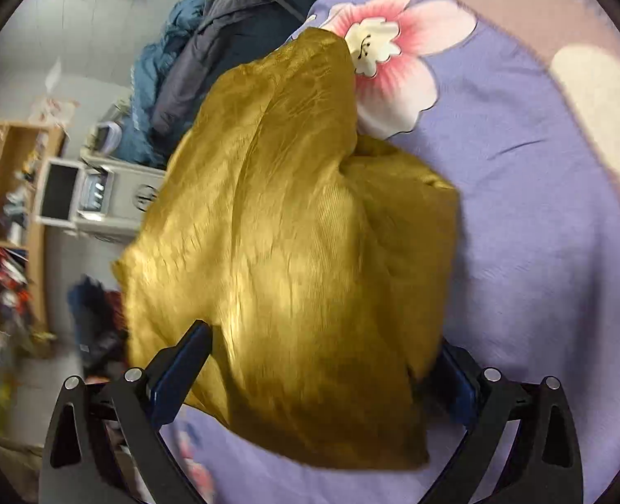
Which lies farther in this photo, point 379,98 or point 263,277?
point 379,98

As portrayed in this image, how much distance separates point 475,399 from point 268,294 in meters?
0.09

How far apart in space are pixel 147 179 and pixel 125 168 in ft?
0.48

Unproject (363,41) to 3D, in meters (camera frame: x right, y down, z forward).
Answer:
(0.045, -0.172, 0.150)

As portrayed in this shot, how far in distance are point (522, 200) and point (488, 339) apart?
2.69 inches

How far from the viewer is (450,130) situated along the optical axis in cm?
11.3

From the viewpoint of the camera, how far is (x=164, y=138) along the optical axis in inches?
45.30

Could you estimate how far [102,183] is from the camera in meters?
0.92

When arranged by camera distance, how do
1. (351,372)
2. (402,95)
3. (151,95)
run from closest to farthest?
1. (351,372)
2. (402,95)
3. (151,95)

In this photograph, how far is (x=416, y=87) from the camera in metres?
0.13

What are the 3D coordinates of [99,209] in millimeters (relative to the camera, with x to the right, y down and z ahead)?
(-1054, -210, 922)

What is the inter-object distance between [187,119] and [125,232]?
2.241 ft

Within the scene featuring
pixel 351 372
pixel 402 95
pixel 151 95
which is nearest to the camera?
pixel 351 372

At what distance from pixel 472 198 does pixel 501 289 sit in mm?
47

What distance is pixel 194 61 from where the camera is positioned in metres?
0.56

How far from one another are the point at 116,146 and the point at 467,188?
7.247ft

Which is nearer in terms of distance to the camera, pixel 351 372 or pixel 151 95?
pixel 351 372

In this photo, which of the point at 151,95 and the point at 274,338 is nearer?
the point at 274,338

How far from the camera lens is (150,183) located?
3.639 feet

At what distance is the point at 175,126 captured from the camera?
3.430 feet

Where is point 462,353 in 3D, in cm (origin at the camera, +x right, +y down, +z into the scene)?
(6.1, 4.0, 8.1)

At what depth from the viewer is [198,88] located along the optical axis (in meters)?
0.71

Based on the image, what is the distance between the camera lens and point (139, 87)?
39.32 inches
